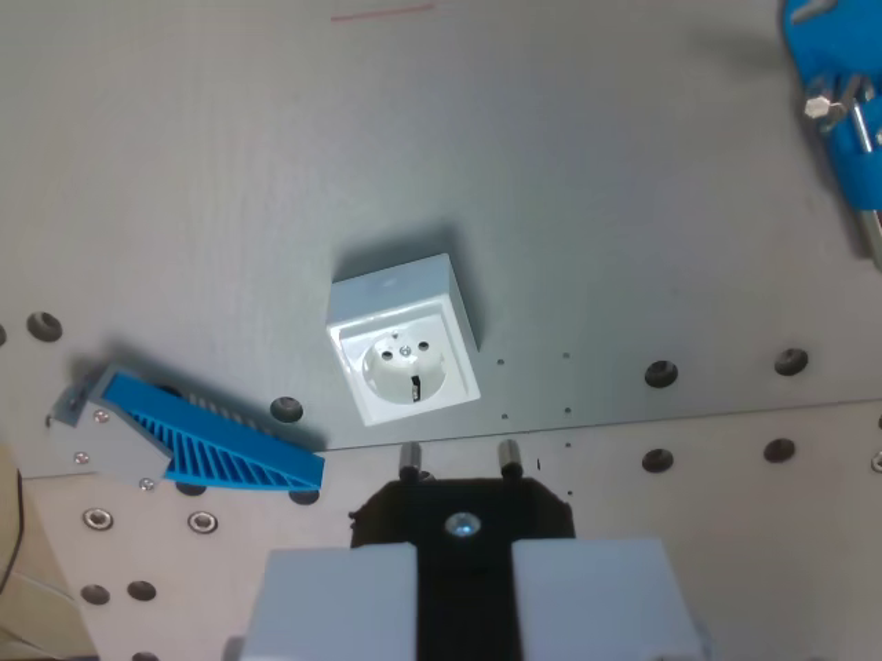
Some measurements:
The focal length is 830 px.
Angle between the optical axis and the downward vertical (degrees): 30
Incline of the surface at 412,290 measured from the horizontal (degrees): 87
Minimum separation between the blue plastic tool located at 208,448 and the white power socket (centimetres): 6
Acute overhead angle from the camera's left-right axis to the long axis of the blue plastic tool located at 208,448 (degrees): 29
